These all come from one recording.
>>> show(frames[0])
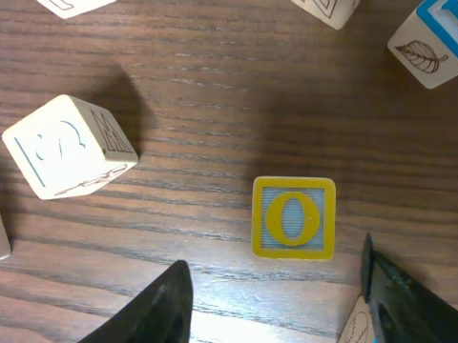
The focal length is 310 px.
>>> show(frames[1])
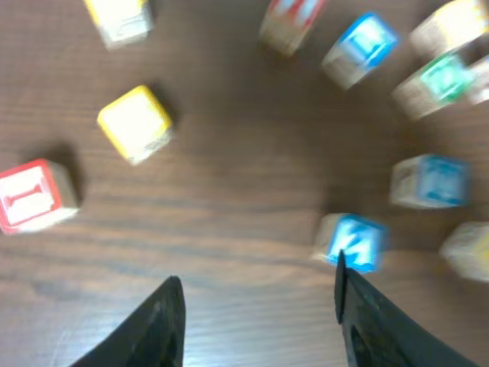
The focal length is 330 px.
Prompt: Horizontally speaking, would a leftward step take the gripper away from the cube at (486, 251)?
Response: yep

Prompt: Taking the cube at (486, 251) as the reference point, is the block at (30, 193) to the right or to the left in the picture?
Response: left

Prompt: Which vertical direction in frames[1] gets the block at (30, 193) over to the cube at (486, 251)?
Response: down

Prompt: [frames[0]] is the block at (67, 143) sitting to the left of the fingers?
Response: yep

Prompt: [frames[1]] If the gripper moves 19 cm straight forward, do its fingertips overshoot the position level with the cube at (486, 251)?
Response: yep

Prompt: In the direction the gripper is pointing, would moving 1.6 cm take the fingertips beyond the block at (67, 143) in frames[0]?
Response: nope

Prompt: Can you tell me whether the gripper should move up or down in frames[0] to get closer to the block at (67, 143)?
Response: up

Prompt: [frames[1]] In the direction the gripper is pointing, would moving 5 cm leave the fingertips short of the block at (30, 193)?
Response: yep

